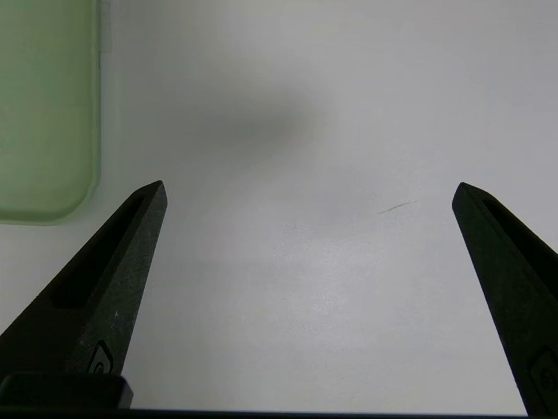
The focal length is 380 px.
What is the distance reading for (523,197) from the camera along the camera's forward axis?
0.27 metres

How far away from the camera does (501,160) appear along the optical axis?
0.26 metres

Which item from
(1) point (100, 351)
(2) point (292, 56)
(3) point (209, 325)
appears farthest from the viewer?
(3) point (209, 325)

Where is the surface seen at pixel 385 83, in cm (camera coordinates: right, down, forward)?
(7.1, -8.4, 25.2)

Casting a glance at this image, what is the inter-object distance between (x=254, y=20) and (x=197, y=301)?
19.0 centimetres

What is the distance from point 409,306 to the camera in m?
0.27

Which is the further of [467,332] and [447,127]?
[467,332]

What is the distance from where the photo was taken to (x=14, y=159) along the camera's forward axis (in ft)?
0.79

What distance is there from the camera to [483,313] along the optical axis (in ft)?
0.92

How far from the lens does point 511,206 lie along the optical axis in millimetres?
270

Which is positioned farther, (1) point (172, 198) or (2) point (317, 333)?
(2) point (317, 333)

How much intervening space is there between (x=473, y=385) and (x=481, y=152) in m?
0.18

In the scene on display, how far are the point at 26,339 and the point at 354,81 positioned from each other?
0.768ft

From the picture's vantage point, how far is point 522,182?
0.27 m

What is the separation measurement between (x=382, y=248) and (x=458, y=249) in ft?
0.18

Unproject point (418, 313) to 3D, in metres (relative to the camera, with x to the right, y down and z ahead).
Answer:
(0.102, 0.076, 0.275)

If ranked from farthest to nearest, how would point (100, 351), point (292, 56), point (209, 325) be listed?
point (209, 325) → point (292, 56) → point (100, 351)

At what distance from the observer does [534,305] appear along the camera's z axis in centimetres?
7.7

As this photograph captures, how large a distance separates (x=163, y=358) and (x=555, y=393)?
24.8cm

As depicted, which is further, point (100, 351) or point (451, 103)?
point (451, 103)

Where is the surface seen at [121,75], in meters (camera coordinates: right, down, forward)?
(-0.101, -0.085, 0.239)

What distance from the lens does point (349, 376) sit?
27.8 centimetres

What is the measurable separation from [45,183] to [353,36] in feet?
0.73
